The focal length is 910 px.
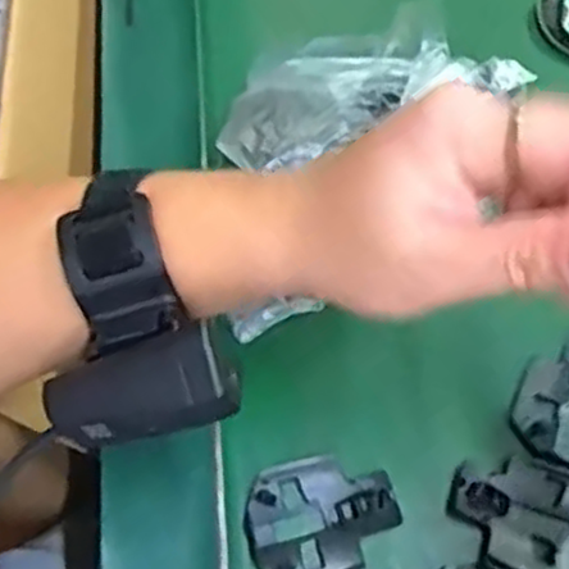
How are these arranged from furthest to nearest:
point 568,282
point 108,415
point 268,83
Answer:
point 268,83 → point 108,415 → point 568,282

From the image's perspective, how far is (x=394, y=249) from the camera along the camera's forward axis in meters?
0.296

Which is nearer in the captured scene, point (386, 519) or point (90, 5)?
point (386, 519)

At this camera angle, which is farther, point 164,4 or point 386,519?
point 164,4

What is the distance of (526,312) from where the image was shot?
43.7 cm

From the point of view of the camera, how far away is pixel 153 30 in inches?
20.47

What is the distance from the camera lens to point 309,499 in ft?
1.358

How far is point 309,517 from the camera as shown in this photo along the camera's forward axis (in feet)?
1.352

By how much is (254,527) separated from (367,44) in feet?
0.803

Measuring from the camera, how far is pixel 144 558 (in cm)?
40.1

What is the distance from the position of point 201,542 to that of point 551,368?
0.182 m

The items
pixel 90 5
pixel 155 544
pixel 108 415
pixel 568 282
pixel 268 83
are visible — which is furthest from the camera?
pixel 90 5

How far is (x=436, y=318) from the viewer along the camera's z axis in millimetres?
441

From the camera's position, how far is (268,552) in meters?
0.400

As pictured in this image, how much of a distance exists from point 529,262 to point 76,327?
164mm

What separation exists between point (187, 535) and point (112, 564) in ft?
0.116

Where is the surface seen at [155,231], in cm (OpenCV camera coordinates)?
(-4.6, -1.9, 32.6)

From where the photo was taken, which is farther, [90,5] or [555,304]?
[90,5]

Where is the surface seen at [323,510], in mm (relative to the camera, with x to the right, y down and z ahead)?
(17, 101, 413)

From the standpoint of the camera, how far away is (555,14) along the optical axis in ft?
1.744

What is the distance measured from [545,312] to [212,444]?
6.57 inches

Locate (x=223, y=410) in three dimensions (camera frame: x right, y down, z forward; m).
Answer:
(-0.022, 0.044, 0.321)

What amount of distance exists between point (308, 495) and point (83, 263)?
0.529 feet
